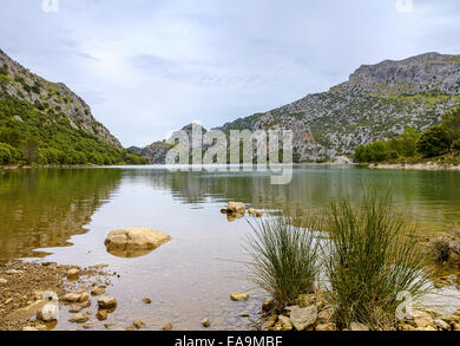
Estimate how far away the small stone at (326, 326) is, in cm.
491.4
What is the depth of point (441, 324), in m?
4.980
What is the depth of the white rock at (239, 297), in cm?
656.6
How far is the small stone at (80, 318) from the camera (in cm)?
555.5
